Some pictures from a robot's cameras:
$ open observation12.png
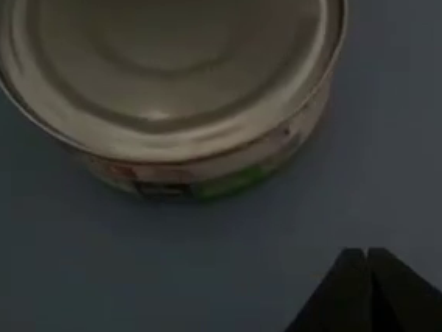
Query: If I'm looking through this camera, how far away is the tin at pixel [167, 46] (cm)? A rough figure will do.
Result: 12 cm, roughly.
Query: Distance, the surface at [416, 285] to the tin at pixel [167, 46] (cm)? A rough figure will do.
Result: 8 cm
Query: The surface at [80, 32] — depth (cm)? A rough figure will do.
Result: Somewhere near 13 cm.
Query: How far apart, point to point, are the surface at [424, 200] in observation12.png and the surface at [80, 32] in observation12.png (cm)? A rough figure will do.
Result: Best guess: 10 cm.
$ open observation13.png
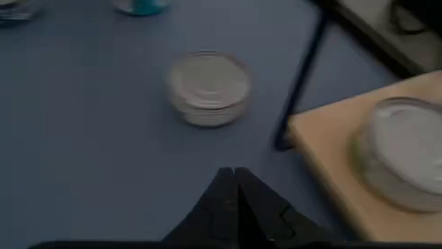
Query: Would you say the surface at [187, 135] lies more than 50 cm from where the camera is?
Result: no
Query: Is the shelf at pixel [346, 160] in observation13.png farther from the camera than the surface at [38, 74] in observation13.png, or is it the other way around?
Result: The surface at [38, 74] in observation13.png is farther.
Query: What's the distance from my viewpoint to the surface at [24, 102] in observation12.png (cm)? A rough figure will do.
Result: I'd say 12 cm.
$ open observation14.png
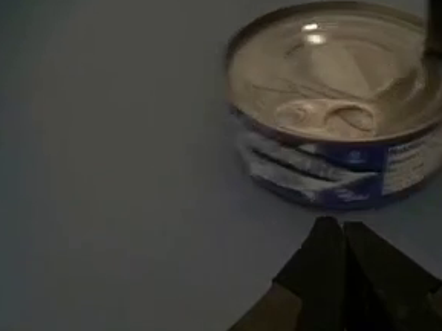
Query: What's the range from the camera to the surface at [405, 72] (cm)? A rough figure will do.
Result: It's roughly 17 cm from the lens.
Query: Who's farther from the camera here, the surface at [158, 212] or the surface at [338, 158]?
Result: Probably the surface at [158, 212].
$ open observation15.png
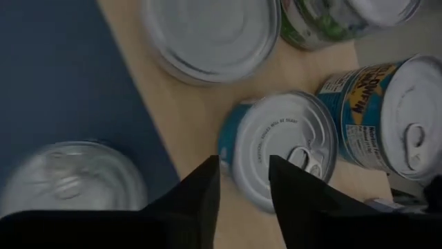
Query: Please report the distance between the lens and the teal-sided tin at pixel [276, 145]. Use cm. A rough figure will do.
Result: I'd say 14 cm.
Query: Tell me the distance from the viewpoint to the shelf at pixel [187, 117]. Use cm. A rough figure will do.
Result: I'd estimate 15 cm.
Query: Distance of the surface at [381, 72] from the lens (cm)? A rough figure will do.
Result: Roughly 15 cm.
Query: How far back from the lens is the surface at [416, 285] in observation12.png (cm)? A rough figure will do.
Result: Depth: 8 cm.
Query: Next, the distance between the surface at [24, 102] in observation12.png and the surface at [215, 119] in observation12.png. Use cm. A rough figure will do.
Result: It comes to 4 cm.
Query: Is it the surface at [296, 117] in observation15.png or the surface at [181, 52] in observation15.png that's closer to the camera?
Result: The surface at [181, 52] in observation15.png is in front.
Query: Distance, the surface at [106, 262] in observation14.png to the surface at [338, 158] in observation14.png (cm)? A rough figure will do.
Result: Around 8 cm, point to point.
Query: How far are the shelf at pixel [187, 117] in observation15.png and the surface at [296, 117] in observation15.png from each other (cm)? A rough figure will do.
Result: Estimated: 7 cm.
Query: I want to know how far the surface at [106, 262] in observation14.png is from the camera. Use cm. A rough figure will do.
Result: 16 cm or so.
